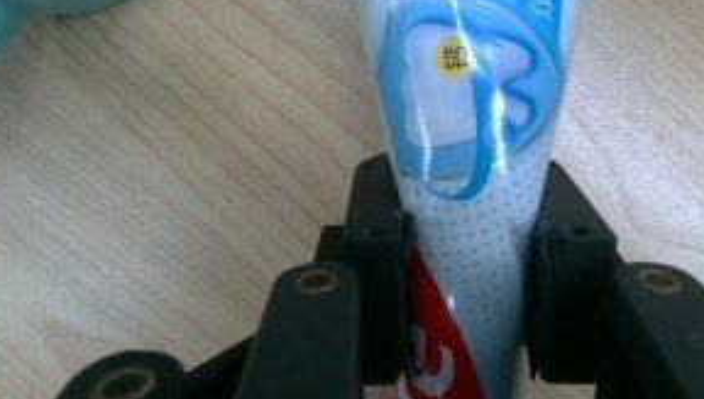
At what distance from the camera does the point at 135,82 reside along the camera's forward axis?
15.1 centimetres

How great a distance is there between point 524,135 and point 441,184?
14 mm

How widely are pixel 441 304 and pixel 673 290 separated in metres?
0.032

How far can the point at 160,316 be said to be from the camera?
0.153 meters

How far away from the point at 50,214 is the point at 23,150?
20 millimetres

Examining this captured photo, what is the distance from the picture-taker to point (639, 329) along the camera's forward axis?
5.9 centimetres

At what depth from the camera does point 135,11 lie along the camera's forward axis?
151mm

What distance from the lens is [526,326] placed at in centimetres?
8.2

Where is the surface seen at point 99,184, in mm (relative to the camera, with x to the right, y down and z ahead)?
(-69, -4, 155)

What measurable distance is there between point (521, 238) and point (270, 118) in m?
0.087

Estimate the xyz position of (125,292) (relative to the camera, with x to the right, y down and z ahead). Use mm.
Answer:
(-61, 25, 154)

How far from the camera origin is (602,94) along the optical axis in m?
0.130

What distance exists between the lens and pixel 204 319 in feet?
0.496

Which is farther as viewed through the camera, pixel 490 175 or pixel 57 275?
pixel 57 275

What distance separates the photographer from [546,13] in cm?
6.9

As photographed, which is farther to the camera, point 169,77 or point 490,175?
point 169,77

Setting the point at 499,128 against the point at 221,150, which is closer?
the point at 499,128

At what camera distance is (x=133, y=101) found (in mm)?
152

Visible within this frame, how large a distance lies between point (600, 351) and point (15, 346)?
0.512 ft

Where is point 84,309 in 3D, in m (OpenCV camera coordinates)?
(-0.073, 0.030, 0.156)
